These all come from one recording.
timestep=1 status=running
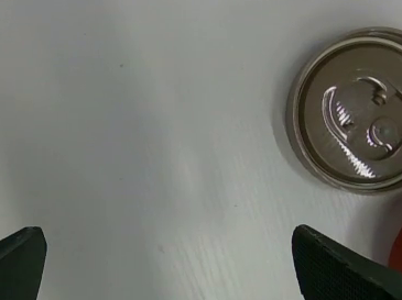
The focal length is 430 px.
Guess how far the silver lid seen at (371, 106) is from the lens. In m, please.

~0.320 meters

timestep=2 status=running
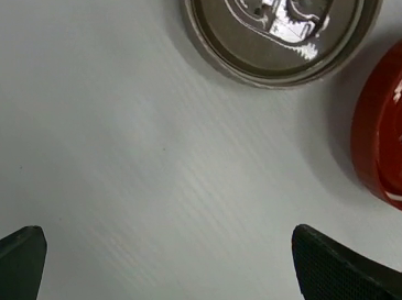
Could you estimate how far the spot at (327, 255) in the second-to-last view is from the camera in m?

~0.118 meters

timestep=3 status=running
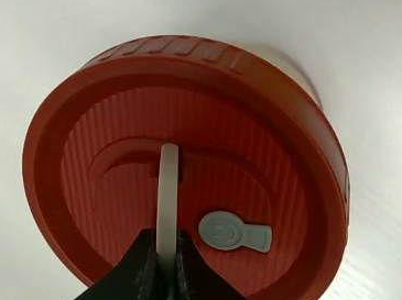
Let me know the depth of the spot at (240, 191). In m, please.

~0.134 meters

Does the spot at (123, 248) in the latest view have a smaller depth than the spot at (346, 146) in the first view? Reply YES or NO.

YES

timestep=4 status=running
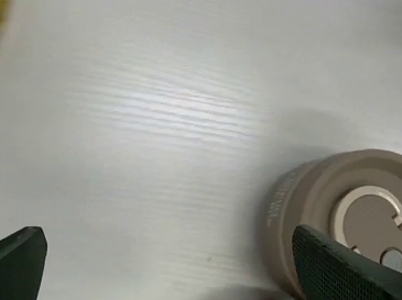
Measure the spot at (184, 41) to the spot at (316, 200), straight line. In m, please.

~0.150 meters

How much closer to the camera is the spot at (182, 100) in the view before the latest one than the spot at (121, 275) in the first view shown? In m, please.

0.179 meters

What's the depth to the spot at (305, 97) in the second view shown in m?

~0.276 meters

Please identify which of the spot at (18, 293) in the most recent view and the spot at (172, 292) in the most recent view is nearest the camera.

the spot at (18, 293) in the most recent view

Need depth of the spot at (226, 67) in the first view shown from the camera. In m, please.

~0.313 meters

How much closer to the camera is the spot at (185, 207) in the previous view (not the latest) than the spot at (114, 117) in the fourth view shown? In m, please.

0.162 meters

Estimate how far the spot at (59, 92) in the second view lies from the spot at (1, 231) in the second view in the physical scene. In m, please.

~0.090 meters

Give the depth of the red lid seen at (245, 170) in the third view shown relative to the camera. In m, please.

~0.130 meters

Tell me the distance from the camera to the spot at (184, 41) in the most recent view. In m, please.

~0.327 meters

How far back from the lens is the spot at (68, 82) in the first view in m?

~0.301 meters

